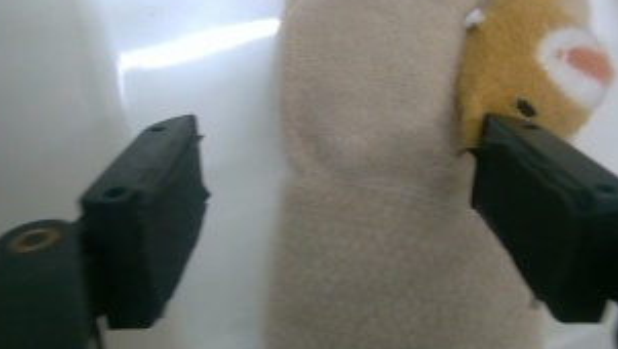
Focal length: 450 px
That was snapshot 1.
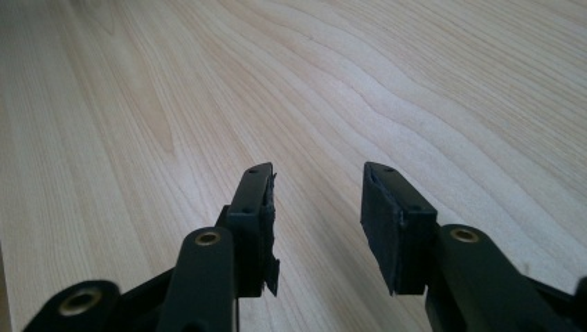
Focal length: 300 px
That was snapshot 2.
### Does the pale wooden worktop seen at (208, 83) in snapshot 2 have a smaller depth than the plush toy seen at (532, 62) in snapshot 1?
No

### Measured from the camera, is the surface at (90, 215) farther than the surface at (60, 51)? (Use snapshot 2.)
No

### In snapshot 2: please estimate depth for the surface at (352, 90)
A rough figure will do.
7 inches

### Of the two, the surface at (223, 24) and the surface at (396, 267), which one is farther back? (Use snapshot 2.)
The surface at (223, 24)

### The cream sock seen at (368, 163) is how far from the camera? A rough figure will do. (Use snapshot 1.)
5 inches

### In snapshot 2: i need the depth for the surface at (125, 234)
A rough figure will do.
7 inches

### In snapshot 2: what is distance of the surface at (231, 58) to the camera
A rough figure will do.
8 inches

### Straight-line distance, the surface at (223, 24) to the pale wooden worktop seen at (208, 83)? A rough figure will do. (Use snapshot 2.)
2 inches

